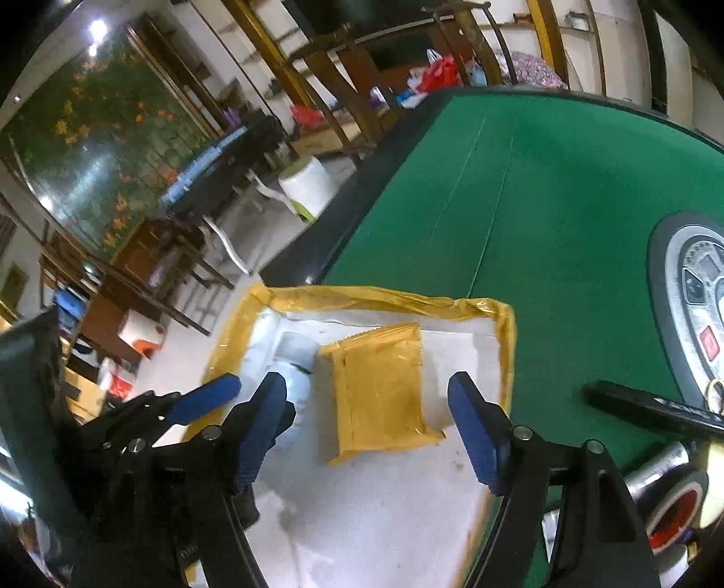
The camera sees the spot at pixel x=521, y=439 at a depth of 69 mm.
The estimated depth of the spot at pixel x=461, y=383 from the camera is 105 mm.
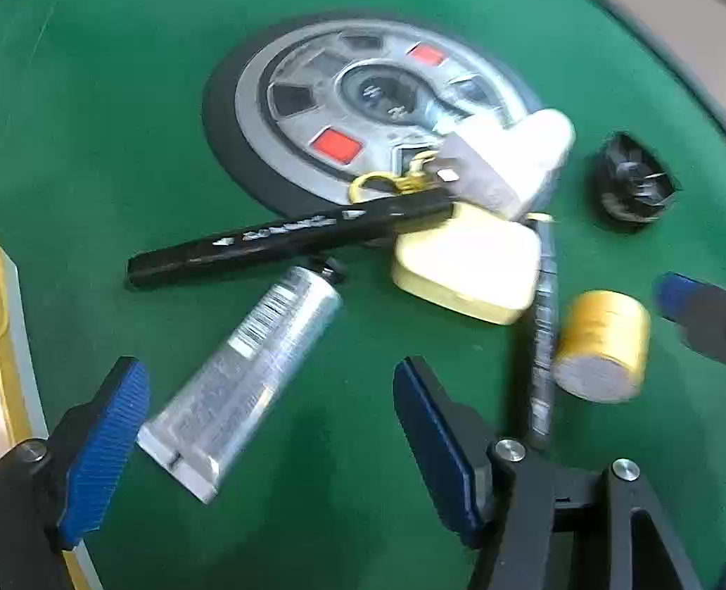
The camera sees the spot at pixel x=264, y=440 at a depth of 158 mm.
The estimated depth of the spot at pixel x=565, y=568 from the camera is 147 mm.
